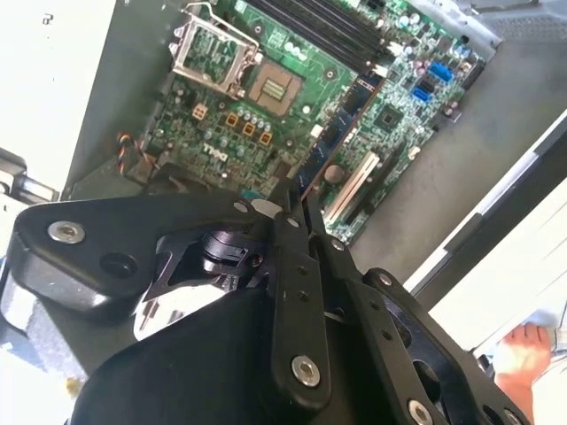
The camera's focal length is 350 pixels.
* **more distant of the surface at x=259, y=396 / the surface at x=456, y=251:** the surface at x=456, y=251
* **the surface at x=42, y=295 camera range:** 67 millimeters
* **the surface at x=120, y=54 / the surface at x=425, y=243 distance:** 259 millimeters
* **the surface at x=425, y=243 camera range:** 287 millimeters
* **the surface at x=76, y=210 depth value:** 77 millimeters
